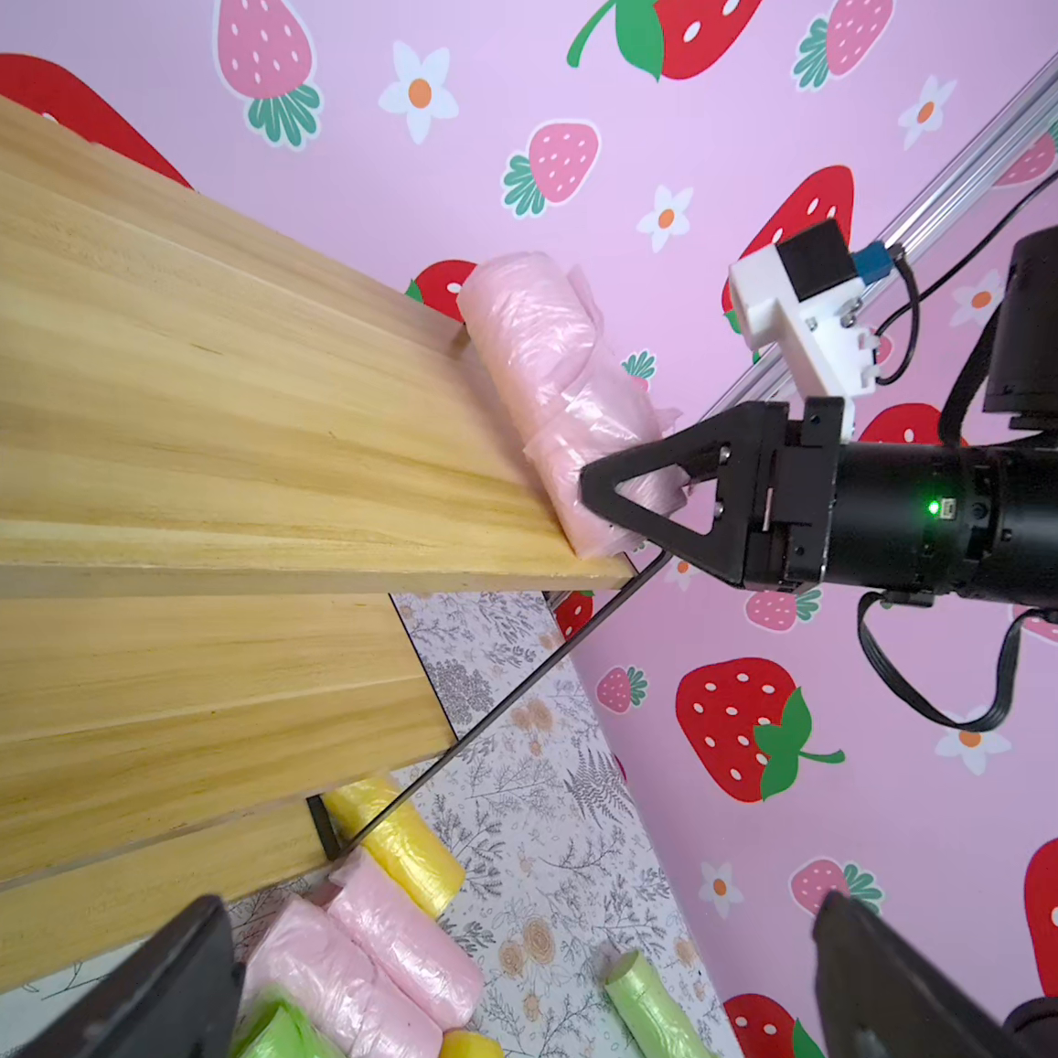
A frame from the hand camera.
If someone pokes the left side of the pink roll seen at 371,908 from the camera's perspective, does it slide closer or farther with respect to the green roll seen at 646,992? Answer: closer
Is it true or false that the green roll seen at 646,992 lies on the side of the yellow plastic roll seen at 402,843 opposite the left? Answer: true
